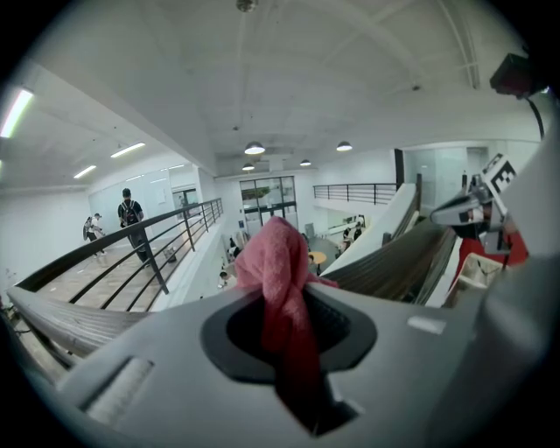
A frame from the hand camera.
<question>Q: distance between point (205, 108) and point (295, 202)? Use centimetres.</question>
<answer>roughly 689 centimetres</answer>
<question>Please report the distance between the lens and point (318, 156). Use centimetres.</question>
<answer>roughly 668 centimetres</answer>
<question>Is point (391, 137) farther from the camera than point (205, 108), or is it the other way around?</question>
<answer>point (391, 137)</answer>
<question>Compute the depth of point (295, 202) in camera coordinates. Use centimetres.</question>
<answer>roughly 851 centimetres</answer>
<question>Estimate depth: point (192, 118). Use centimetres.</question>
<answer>roughly 222 centimetres</answer>
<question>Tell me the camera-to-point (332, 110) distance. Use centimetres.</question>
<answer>roughly 339 centimetres</answer>
